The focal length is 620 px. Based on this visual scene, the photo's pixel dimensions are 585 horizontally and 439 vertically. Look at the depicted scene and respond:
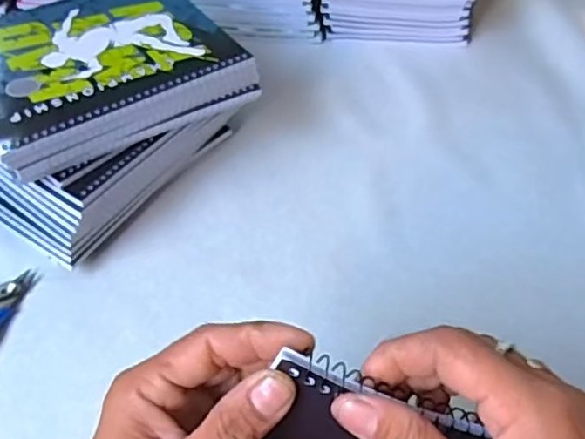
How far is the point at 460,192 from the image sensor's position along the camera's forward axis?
54.7 centimetres

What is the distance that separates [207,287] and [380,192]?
0.175m

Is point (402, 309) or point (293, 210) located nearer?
point (402, 309)

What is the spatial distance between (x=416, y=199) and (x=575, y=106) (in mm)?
220

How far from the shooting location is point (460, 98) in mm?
627

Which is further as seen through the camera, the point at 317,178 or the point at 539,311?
the point at 317,178

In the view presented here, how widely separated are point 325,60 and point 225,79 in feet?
0.703

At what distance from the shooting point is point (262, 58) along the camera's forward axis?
0.643 m

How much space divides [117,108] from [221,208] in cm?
13.1

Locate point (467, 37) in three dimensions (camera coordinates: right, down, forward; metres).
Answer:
(0.190, -0.200, 0.687)

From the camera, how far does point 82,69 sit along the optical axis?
43.7 centimetres

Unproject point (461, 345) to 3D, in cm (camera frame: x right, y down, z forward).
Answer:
(5.7, 4.3, 21.8)

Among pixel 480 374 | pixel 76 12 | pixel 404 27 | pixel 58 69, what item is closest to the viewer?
pixel 480 374

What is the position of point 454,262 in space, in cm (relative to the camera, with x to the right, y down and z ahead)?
(12.8, 3.4, 50.5)

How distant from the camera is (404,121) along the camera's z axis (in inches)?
23.39

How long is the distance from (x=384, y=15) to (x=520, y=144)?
0.644 feet

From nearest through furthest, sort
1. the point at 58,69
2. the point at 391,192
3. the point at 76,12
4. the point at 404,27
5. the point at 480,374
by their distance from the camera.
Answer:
the point at 480,374 → the point at 58,69 → the point at 76,12 → the point at 391,192 → the point at 404,27

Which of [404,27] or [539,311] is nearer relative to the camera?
[539,311]

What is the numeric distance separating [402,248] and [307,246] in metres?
0.077

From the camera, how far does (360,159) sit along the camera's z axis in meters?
0.562

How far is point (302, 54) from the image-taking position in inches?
25.82

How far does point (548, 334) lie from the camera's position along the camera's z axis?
1.553 ft

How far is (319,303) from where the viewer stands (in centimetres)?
47.0
